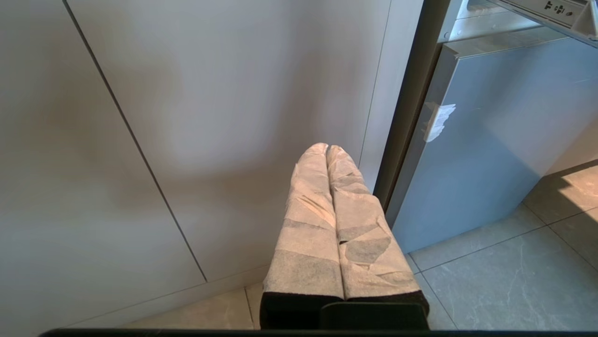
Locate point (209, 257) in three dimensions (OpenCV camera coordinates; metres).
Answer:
(-0.229, 0.233, 0.822)

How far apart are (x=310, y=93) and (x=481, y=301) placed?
94.1cm

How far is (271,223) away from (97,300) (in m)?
0.480

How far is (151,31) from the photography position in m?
0.406

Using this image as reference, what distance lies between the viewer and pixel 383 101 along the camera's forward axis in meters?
0.648

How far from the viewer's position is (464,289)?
103.4 centimetres

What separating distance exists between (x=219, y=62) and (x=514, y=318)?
3.795 feet

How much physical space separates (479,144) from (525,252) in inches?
26.10

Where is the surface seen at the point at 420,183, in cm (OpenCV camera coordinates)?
(31.9, 3.5, 78.0)

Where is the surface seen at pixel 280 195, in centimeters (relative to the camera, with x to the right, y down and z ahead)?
(-3.6, 6.1, 74.3)

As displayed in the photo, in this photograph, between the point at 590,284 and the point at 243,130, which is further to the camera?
the point at 590,284

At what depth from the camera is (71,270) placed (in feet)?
2.187

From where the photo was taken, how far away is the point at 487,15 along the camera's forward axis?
0.570 metres

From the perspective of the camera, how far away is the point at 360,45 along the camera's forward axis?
20.96 inches

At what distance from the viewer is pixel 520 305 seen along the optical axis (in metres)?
0.998

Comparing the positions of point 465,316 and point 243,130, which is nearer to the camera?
point 243,130

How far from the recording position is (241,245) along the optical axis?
839 millimetres

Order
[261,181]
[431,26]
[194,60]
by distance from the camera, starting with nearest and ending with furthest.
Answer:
1. [194,60]
2. [431,26]
3. [261,181]

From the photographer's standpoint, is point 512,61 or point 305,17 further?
point 512,61

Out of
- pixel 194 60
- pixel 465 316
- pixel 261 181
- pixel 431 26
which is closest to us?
pixel 194 60

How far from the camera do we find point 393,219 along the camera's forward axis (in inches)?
34.84

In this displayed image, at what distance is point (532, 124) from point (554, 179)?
82.5 centimetres

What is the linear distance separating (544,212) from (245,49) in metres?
1.386
